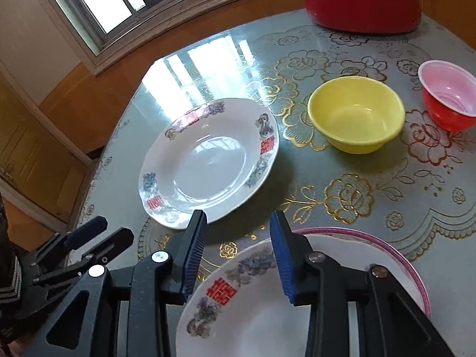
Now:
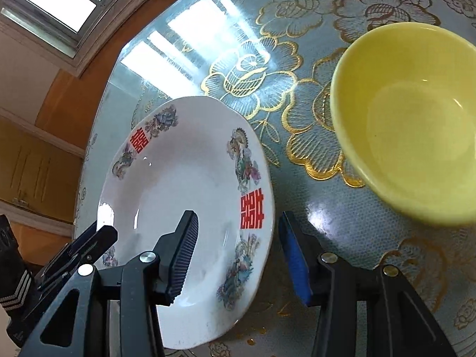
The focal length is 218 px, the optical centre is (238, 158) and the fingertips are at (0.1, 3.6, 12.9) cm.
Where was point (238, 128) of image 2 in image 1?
[263, 113]
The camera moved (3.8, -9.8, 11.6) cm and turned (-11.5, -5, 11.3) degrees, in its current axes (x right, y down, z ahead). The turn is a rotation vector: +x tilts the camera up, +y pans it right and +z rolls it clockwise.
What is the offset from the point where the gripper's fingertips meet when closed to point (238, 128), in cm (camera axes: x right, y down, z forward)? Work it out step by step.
Match in image 1: (263, 113)
Lens distortion: small
Without the rotation = (263, 113) rotated by (11.5, 5, -11.3) degrees = (270, 58)
Parallax in y = 58 − 128 = -70 px
Pixels from centre = 58 − 158 = -100 px
Depth = (focal length × move down − pixels from centre × move ahead) ÷ parallax = (218 × (-9.8) − (-100) × 11.6) ÷ (-70) = (-2136.4 − (-1160)) ÷ (-70) = -976.4 ÷ (-70) = 13.9 cm
Right of the camera = (x − centre x) × depth ÷ focal length = (238 − 238) × 13.9 ÷ 218 = 0.0 cm
Down from the camera = (y − centre y) × depth ÷ focal length = (128 − 158) × 13.9 ÷ 218 = -1.9 cm
Offset = (right, down, depth) − fingertips = (0.0, -1.9, 13.9) − (0.1, 3.6, 12.9) = (-0.1, -5.5, 1.0) cm
Would the fingertips close on that exact spot? no
